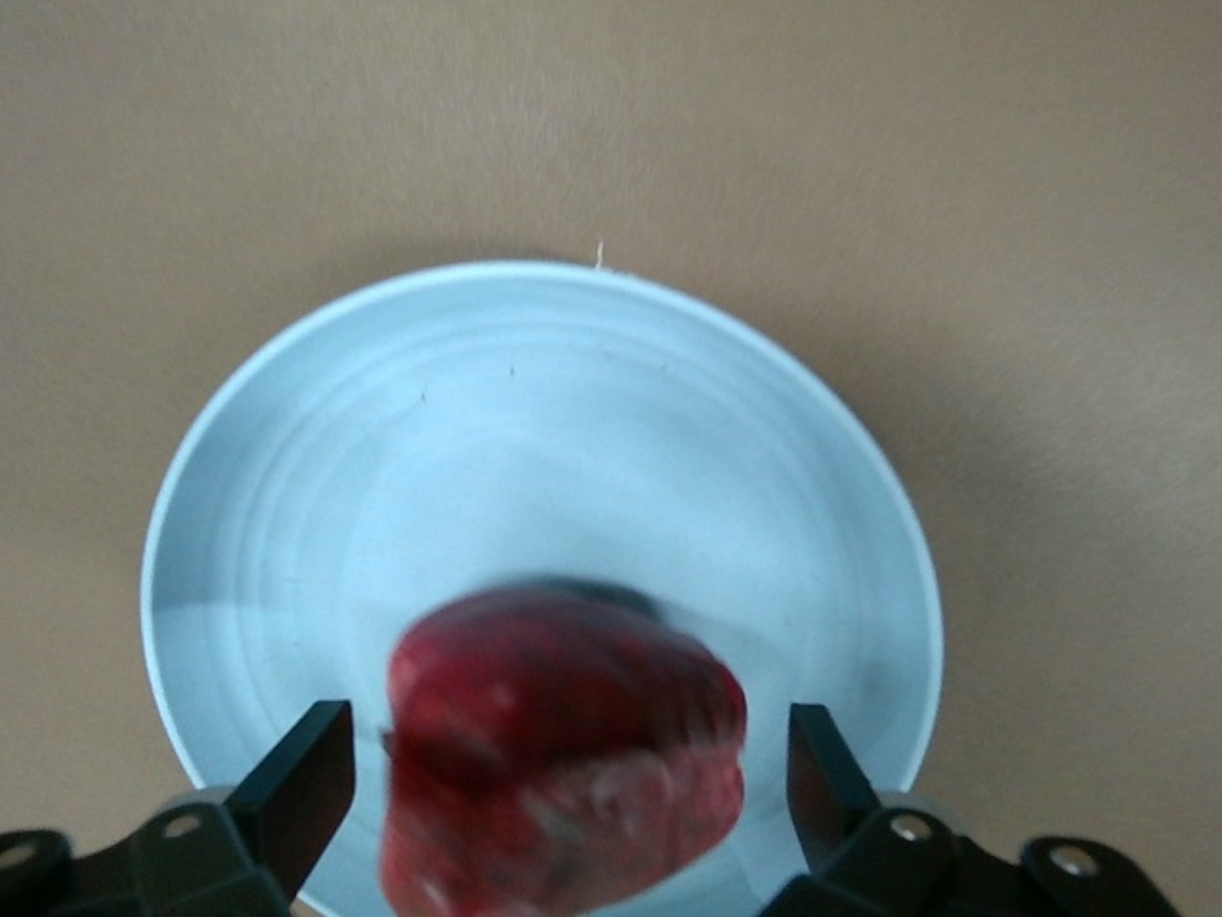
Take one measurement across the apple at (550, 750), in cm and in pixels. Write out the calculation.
True size: about 7.8 cm
Edge pixels: (386, 750), (743, 750)
Apparent size = 743 - 386 = 357 px
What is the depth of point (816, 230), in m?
0.176
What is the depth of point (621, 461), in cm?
18.7
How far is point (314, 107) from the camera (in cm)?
17.5
